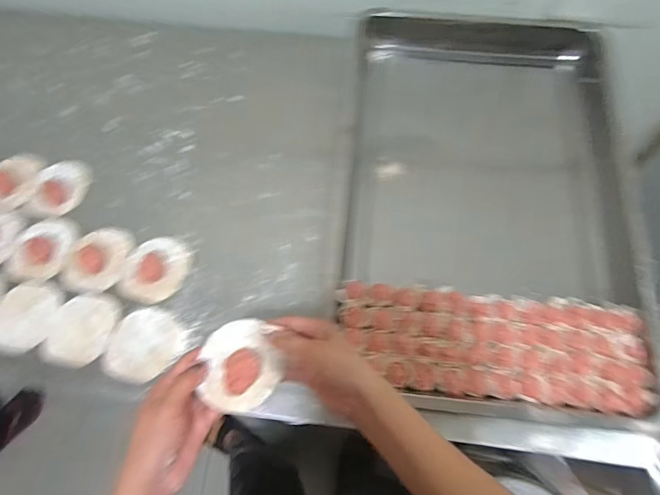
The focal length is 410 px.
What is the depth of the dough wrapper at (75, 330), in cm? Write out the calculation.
Edge pixels: (97, 294), (61, 366)
Actual size ≈ 10.1 cm
Apparent size = sqrt((97 - 61)^2 + (366 - 294)^2) = 80 px
Depth = focal length * actual size / apparent size = 410 * 10.1 / 80 = 51.8 cm
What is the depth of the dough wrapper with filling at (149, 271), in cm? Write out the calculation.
Edge pixels: (169, 237), (143, 303)
Actual size ≈ 9.5 cm
Apparent size = sqrt((169 - 143)^2 + (303 - 237)^2) = 71 px
Depth = focal length * actual size / apparent size = 410 * 9.5 / 71 = 54.9 cm
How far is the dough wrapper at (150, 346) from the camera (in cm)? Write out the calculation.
Edge pixels: (109, 376), (175, 316)
Actual size ≈ 11.1 cm
Apparent size = sqrt((175 - 109)^2 + (376 - 316)^2) = 89 px
Depth = focal length * actual size / apparent size = 410 * 11.1 / 89 = 51.1 cm
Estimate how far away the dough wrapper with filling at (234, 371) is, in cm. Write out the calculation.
Edge pixels: (239, 319), (239, 413)
Actual size ≈ 9.1 cm
Apparent size = 413 - 319 = 94 px
Depth = focal length * actual size / apparent size = 410 * 9.1 / 94 = 39.7 cm
